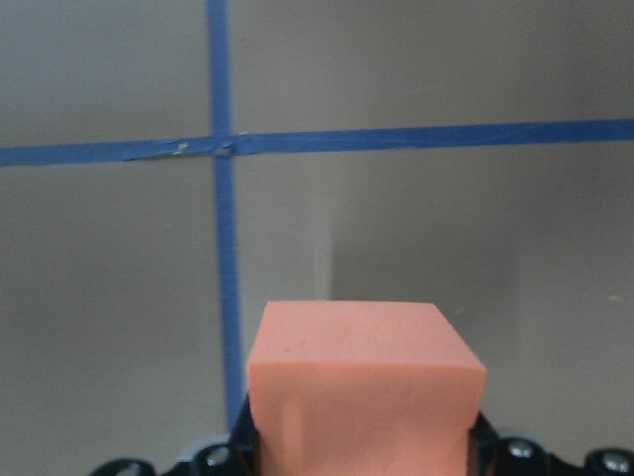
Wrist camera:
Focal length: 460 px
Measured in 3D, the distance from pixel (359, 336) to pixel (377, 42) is 14.9 centimeters.
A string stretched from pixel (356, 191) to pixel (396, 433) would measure 12.6 centimeters.
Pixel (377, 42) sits 21.9 centimeters from the camera.
